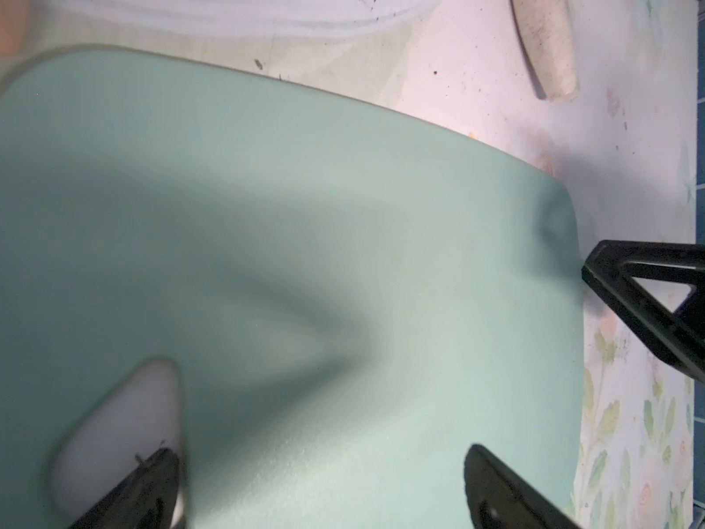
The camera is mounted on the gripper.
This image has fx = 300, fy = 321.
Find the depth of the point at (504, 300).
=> 0.195 m
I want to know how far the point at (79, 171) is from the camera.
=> 0.077 m
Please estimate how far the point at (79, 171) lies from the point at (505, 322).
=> 0.217 m
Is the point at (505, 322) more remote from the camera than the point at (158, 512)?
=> yes
